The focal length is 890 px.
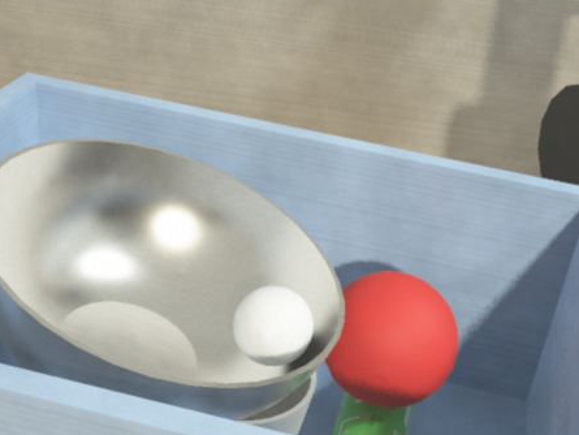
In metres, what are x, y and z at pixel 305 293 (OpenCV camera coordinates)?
(0.009, 0.044, 0.508)

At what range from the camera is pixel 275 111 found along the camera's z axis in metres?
1.057

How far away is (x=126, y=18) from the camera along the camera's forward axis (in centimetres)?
101.7

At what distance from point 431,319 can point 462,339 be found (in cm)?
13.1

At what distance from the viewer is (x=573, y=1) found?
3.184 ft

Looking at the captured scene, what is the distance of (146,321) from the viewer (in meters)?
0.514

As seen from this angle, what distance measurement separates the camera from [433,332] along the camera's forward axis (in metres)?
0.500

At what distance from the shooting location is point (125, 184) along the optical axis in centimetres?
53.0

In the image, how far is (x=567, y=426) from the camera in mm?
463

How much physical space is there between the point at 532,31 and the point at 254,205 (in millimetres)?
575

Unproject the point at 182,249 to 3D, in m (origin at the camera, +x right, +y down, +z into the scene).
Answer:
(-0.064, 0.020, 0.543)

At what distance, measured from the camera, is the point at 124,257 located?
1.748ft

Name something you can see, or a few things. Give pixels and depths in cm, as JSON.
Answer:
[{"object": "ball", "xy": [272, 326], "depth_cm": 45.4}, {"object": "bowl", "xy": [142, 274], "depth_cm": 53.5}]
